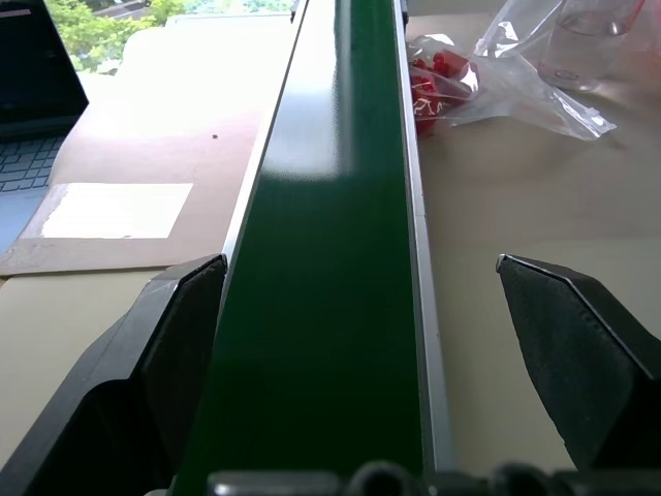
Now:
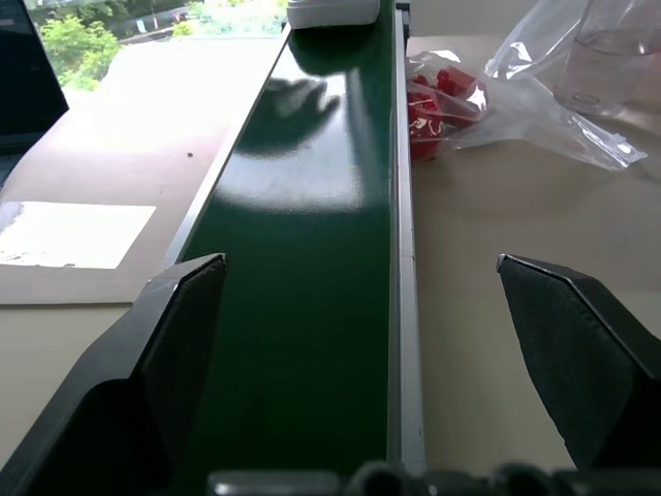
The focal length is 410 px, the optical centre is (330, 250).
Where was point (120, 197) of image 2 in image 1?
[159, 177]
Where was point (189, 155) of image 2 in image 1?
[214, 137]
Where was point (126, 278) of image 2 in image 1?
[178, 245]
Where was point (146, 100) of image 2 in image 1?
[165, 85]
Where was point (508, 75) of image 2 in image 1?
[497, 54]
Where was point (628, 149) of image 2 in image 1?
[601, 121]
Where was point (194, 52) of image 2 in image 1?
[202, 35]
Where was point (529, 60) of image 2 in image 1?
[515, 39]
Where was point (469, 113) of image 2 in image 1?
[462, 93]
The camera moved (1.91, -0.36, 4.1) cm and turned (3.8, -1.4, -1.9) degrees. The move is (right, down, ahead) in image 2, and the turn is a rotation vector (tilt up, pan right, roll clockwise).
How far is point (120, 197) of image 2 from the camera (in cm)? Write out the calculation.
In image 1: (159, 177)
Lens distortion: small
Corrected for the turn = (159, 177) rotated by (-3.8, 1.4, 1.9) degrees = (174, 200)
Shift in x = 174 - 120 = 54 px
Pixels from centre = 174 - 330 = -156 px
Depth = (focal length * move right - pixels from centre * move ahead) / shift = (410 * 1.91 - (-156) * 4.1) / 54 = (783.1 - (-639.6)) / 54 = 1422.7 / 54 = 26.3 cm
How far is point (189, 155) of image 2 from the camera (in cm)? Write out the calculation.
In image 1: (214, 137)
Lens distortion: small
Corrected for the turn = (214, 137) rotated by (-3.8, 1.4, 1.9) degrees = (230, 163)
Shift in x = 230 - 189 = 41 px
Pixels from centre = 230 - 330 = -100 px
Depth = (focal length * move right - pixels from centre * move ahead) / shift = (410 * 1.91 - (-100) * 4.1) / 41 = (783.1 - (-410)) / 41 = 1193.1 / 41 = 29.1 cm
